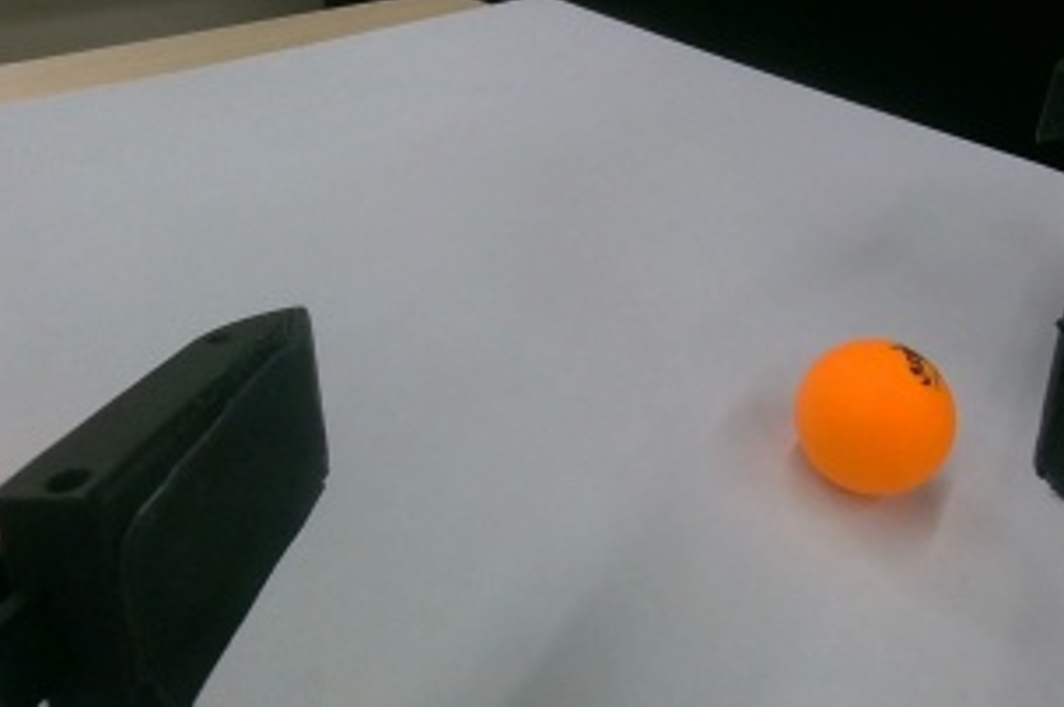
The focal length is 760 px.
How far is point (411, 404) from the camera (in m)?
0.212
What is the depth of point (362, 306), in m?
0.243
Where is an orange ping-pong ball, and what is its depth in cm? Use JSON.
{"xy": [876, 411], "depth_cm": 18.1}
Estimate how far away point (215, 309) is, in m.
0.233
